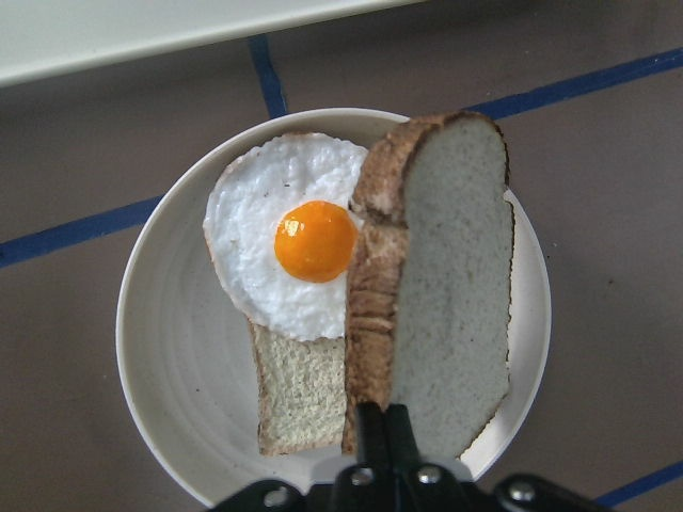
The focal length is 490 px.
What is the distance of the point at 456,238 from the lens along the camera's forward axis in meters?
0.16

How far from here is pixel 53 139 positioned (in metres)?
0.22

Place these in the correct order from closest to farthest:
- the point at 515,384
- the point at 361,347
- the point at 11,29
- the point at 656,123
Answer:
the point at 361,347 < the point at 11,29 < the point at 515,384 < the point at 656,123

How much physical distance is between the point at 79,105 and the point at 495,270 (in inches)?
7.45

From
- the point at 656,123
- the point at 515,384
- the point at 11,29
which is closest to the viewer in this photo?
the point at 11,29

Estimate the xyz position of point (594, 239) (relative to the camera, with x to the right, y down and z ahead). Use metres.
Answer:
(0.136, -0.007, 0.271)

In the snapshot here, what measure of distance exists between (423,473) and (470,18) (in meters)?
0.22

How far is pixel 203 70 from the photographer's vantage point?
224mm

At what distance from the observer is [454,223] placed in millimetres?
155

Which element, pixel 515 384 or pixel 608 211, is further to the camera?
pixel 608 211

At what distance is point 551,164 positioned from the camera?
0.26 metres

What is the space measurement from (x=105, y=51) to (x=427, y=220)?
165 mm

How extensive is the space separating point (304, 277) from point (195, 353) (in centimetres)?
6.8

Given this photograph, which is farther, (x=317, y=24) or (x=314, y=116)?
(x=317, y=24)

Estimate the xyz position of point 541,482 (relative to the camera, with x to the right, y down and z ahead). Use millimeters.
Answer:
(42, 50, 106)

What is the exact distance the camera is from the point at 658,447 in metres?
0.29

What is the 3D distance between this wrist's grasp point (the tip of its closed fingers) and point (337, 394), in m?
0.07

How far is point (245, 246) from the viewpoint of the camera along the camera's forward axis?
209 millimetres

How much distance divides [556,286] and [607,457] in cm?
11.0

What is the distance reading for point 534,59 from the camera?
0.829ft

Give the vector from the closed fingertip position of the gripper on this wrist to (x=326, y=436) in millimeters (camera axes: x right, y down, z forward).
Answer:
(-21, 27, 74)

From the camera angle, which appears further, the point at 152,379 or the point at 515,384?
the point at 515,384

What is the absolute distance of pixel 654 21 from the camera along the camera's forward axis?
10.36 inches

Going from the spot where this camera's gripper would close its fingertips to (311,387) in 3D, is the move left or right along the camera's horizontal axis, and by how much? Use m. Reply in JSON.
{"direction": "left", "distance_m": 0.028}

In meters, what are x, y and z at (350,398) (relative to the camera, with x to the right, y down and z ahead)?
(0.001, 0.045, 0.153)

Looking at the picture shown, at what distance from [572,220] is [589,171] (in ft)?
0.09

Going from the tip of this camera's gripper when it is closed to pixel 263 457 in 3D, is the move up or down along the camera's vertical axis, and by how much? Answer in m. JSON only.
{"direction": "down", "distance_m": 0.040}
